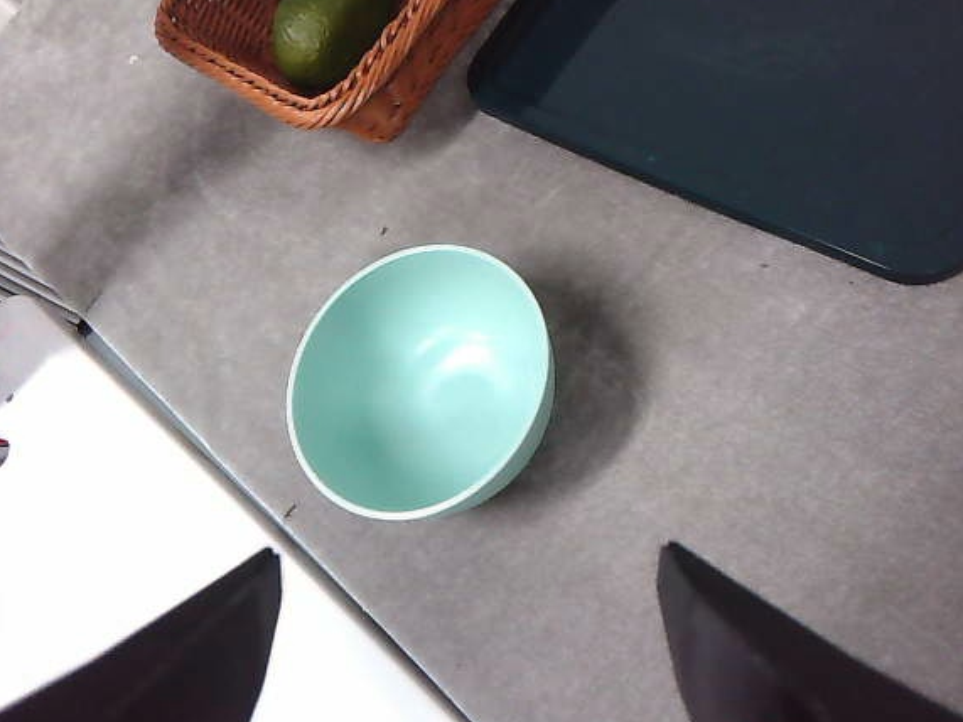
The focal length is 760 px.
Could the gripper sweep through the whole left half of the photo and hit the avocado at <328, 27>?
yes
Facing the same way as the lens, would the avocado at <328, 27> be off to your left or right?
left
